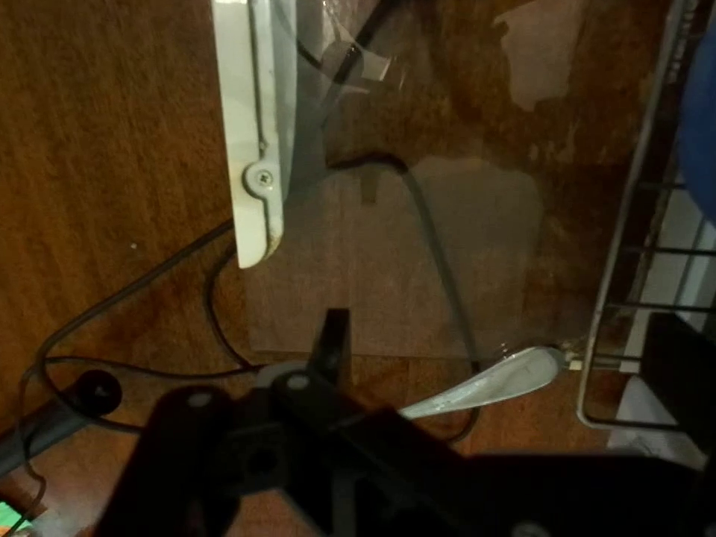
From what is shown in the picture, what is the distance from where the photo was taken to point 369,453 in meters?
0.09

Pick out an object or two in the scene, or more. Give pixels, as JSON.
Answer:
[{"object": "wire oven rack", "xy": [626, 212]}]

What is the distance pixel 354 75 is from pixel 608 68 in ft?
0.32

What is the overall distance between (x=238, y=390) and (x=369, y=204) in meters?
0.13

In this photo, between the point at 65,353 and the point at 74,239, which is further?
the point at 65,353

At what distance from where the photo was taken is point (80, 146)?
0.25 m

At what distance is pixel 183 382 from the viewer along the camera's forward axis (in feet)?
1.01

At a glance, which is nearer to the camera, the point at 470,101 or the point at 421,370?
the point at 470,101

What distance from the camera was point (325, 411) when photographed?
10.4cm

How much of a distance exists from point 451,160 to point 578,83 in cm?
5.7

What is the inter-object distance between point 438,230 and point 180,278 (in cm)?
13.0

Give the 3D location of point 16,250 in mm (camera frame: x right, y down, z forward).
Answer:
(-168, -9, 282)

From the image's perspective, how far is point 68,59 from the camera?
234 millimetres

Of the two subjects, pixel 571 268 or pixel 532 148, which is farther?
pixel 571 268

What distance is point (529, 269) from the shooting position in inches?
9.76

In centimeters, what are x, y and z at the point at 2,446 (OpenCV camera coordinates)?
(-16.8, 8.5, 27.1)

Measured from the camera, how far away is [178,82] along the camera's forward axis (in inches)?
9.10

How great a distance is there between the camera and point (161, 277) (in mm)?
278
